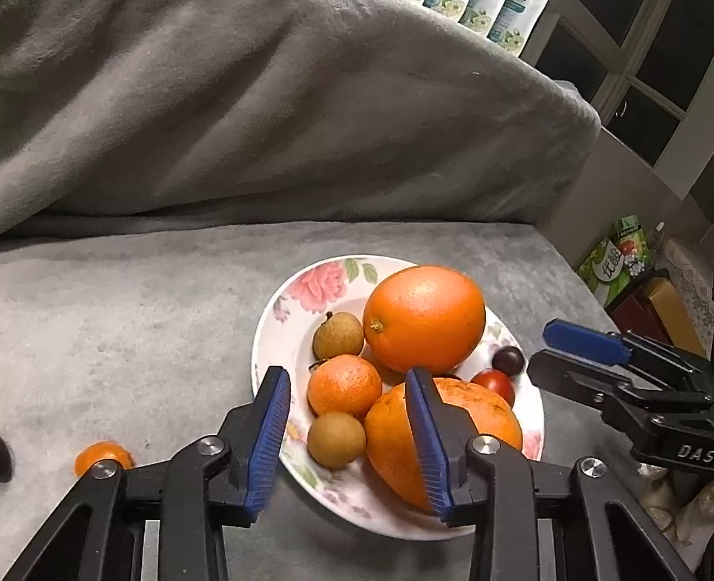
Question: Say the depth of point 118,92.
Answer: It's about 15 cm away.

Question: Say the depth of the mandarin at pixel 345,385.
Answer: It's about 17 cm away.

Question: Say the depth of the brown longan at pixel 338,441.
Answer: It's about 14 cm away.

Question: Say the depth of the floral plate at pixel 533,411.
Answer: It's about 20 cm away.

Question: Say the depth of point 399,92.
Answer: It's about 24 cm away.

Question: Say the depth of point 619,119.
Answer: It's about 145 cm away.

